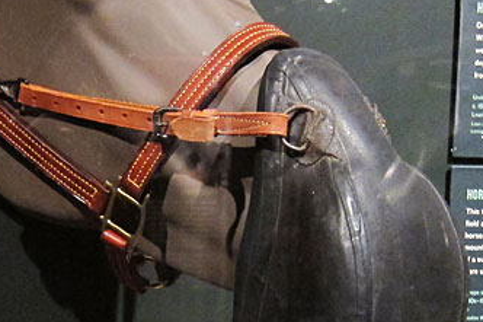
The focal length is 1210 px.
1. How long does the brass buckle at pixel (118, 226) measure from end to end, in meters? No need to be exact. Format: JSON
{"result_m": 0.06}
2. What is the distance between the camera and the brass buckle at pixel (118, 226), in meters? No need to be exact. Format: JSON
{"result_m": 0.99}
